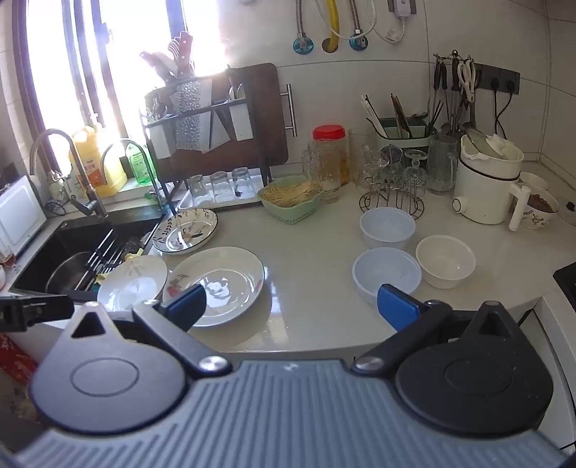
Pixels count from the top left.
Depth estimate for the spot at (345, 108), please. Round it. Reply in plain English. -> About 73 centimetres from the camera.
Camera-to-spot at (508, 166) range? Round it. Reply in plain English. -> The depth is 43 centimetres.
Find the distance between the spot at (169, 66) and the camera. Round it. Reply in plain English. -> Looks like 52 centimetres.
